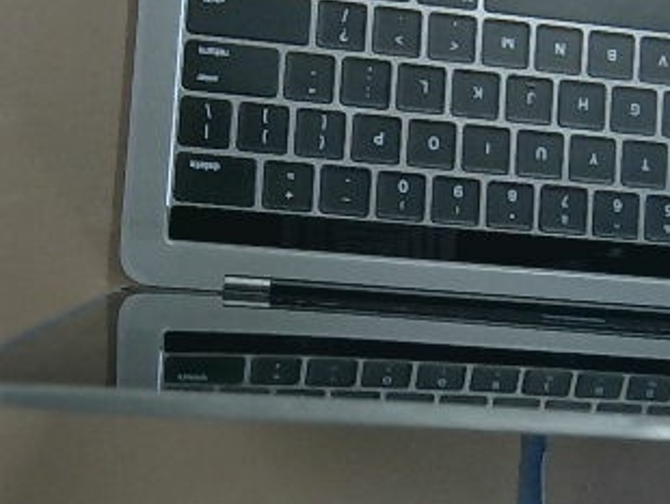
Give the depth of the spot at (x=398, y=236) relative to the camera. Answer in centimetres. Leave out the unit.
34.0

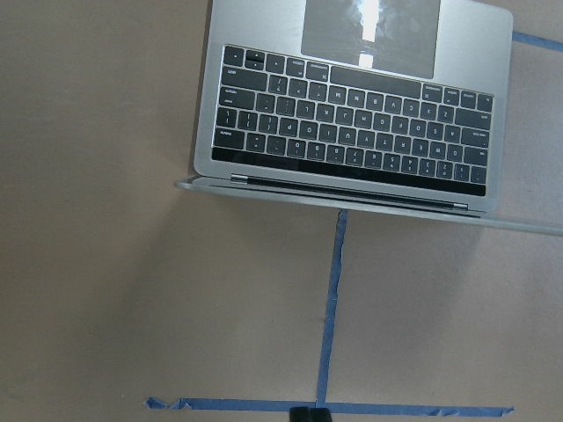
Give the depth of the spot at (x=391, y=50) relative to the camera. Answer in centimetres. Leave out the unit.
39.9

